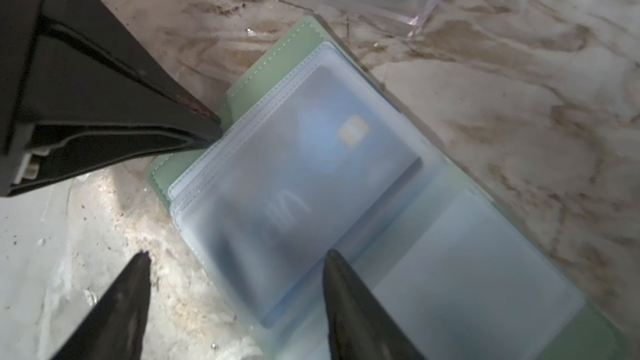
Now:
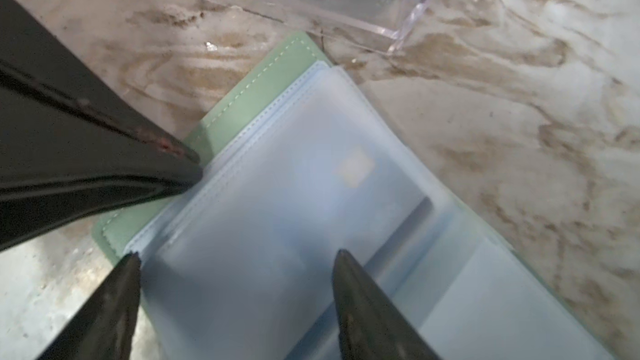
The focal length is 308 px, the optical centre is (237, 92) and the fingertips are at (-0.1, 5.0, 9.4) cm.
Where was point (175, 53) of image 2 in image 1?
[221, 38]
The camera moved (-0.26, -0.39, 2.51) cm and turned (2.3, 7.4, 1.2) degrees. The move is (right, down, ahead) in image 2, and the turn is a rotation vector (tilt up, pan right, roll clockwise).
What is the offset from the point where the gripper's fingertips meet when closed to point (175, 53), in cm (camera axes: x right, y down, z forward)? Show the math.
In image 1: (221, 38)
Lens distortion: small
Corrected for the turn = (221, 38) rotated by (-2.3, -7.4, -1.2) degrees = (180, 51)
Shift in x = 180 - 175 = 5 px, too small to triangulate
Depth ≈ 12.7 cm
Right of the camera = (x - centre x) * depth / focal length = (175 - 237) * 12.7 / 308 = -2.6 cm
Down from the camera = (y - centre y) * depth / focal length = (53 - 92) * 12.7 / 308 = -1.6 cm
Offset = (right, down, depth) - fingertips = (-2.6, -1.6, 12.7) - (-0.1, 5.0, 9.4) = (-2.5, -6.6, 3.3) cm
Between the fingers? no
